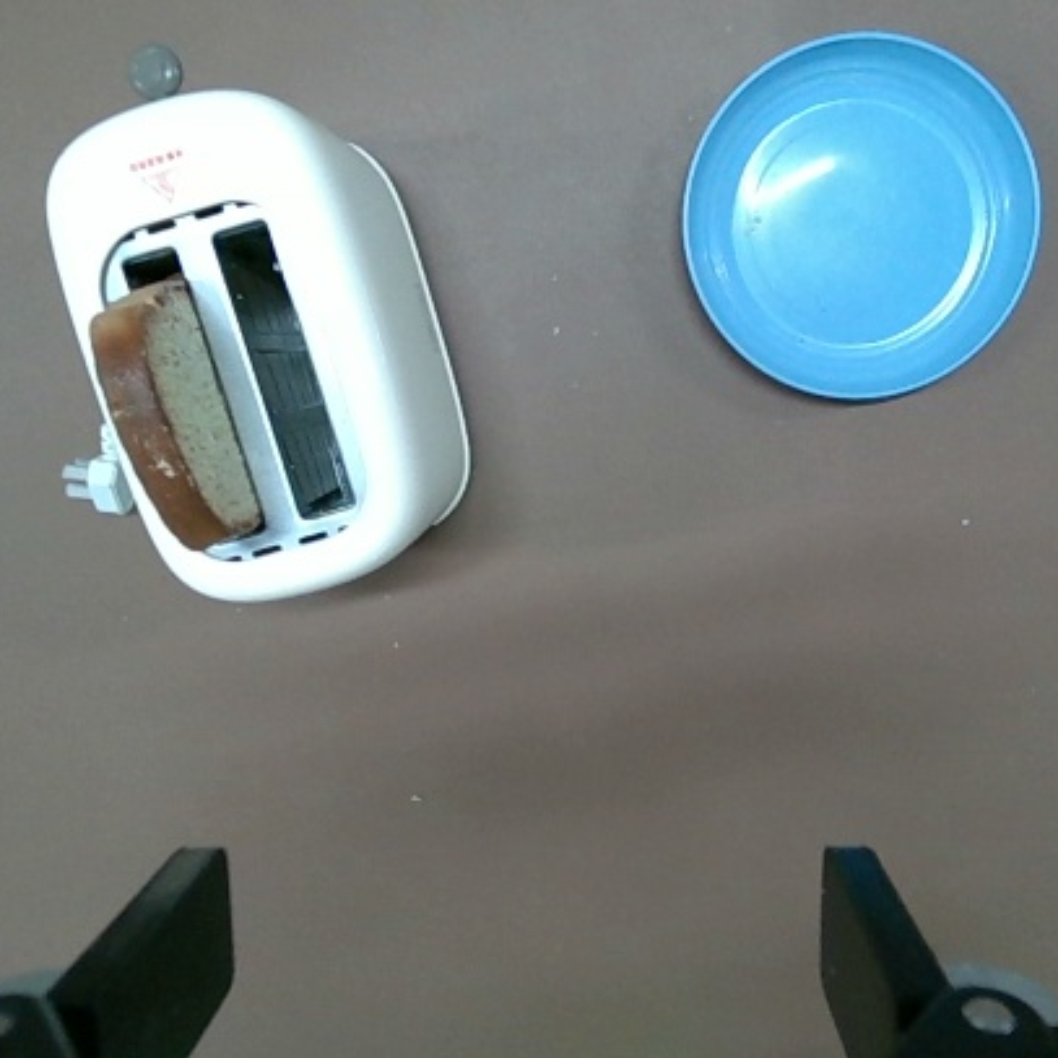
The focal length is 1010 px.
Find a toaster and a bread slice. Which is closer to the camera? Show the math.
Toaster: at (217, 191), depth ≈ 42.3 cm
Bread slice: at (154, 362), depth ≈ 37.6 cm
Comparison: 37.6 < 42.3
Closer: bread slice
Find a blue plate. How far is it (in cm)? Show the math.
Pixel: (864, 185)
Opposite edges: (861, 35), (861, 399)
Size in pixels = 399 - 35 = 364 px
Real size ≈ 19.9 cm
Distance from the camera = focal length × real size / size in pixels = 1010 × 19.9 / 364 = 55.2 cm
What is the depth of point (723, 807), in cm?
63.3
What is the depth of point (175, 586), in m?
0.617
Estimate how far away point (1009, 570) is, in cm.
60.8
